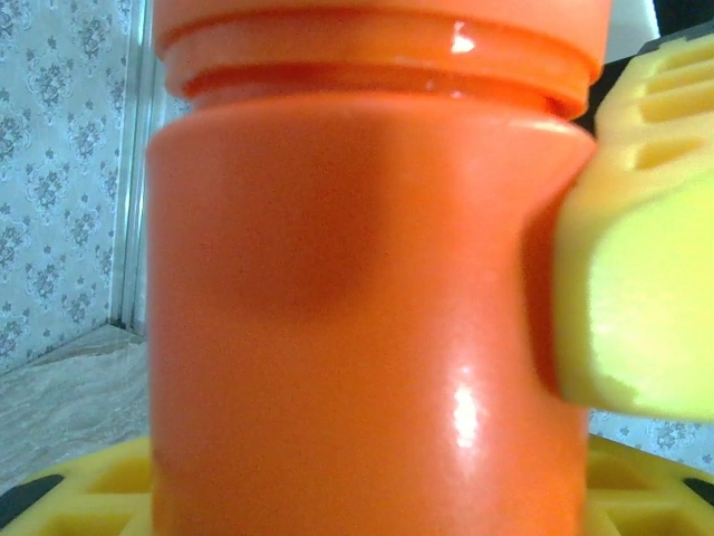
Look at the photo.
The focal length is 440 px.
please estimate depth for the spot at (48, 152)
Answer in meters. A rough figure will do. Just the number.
0.55
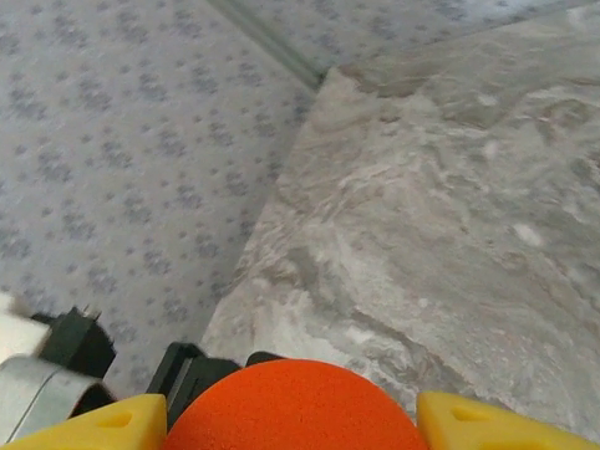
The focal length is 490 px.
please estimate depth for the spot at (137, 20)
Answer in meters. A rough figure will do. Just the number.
0.70
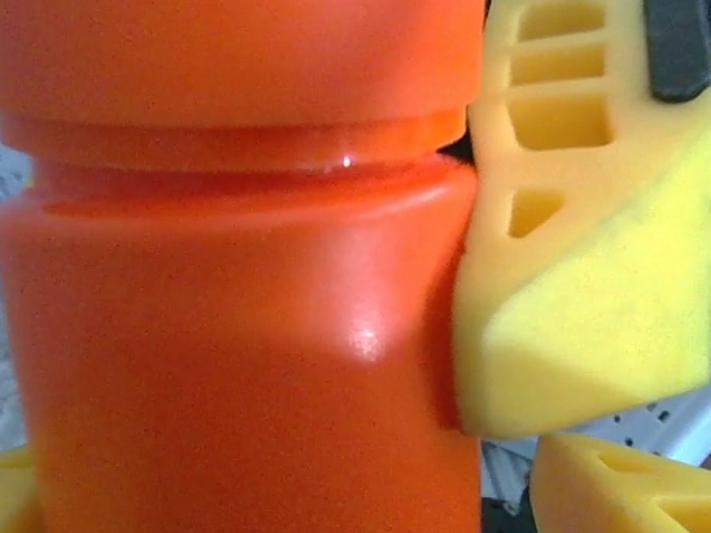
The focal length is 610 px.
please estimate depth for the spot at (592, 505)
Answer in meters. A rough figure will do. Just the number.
0.08
